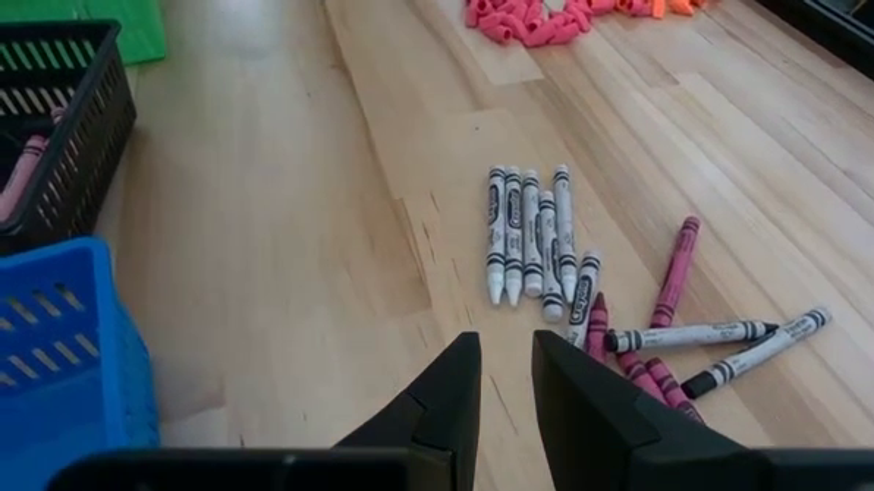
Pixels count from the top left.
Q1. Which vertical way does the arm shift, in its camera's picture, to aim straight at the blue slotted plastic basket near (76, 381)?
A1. Down

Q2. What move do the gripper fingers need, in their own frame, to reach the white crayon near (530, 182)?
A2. 2.5 cm to the right, then 0.6 cm up, then 17.0 cm forward

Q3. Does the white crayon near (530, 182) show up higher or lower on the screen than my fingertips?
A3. Higher

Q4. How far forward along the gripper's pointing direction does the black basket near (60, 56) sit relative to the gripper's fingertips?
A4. 18.7 cm

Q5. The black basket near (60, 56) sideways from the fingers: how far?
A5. 23.3 cm to the left

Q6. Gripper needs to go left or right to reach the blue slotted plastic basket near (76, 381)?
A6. Left

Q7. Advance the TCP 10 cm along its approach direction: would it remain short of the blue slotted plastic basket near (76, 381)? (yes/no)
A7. No

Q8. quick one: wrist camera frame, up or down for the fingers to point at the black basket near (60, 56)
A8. Up

